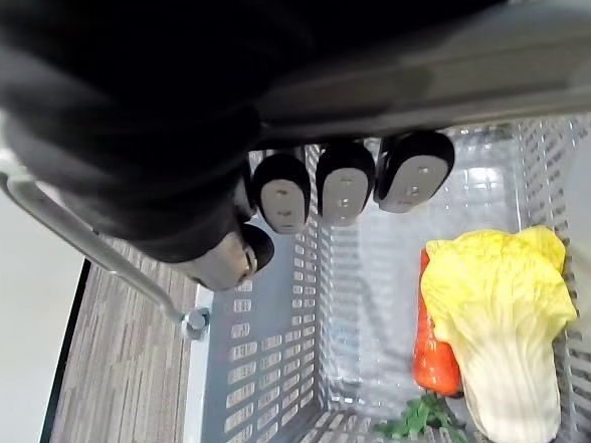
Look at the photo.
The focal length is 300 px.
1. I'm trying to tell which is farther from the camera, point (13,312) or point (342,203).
point (13,312)
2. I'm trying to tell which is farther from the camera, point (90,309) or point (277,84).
point (90,309)
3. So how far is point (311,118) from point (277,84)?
1.2 centimeters
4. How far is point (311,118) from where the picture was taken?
7.3 centimeters
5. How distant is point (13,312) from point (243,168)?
142.4 centimeters
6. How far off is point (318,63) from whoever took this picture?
6.2 centimeters
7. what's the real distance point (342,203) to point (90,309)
130.1 centimeters
